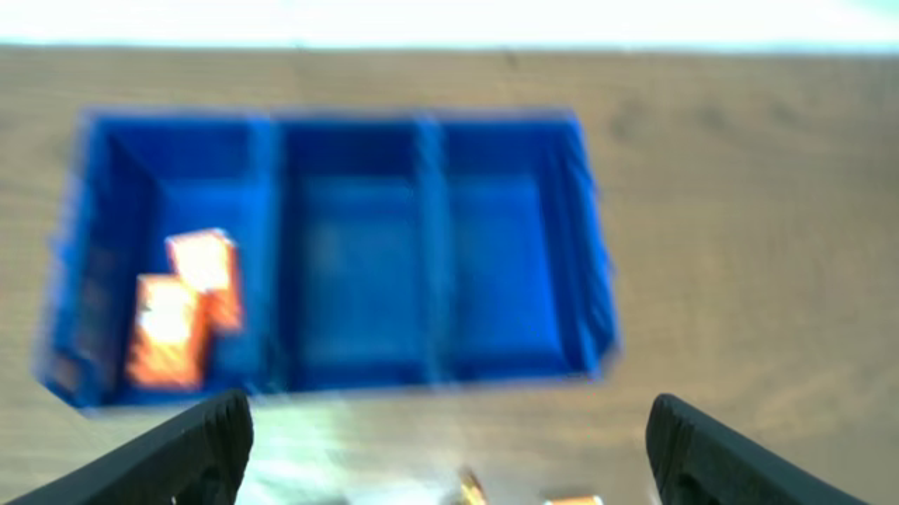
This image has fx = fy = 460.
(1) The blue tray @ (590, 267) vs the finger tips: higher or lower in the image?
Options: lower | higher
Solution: higher
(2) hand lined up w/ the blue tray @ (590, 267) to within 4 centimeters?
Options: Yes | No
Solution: No
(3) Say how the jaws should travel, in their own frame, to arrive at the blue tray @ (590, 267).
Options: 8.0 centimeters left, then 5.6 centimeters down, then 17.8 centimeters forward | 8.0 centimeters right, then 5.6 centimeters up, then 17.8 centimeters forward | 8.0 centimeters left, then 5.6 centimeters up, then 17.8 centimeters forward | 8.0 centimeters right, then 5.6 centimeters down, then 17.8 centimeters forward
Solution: 8.0 centimeters right, then 5.6 centimeters down, then 17.8 centimeters forward
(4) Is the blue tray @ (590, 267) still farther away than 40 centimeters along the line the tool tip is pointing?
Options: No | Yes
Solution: No
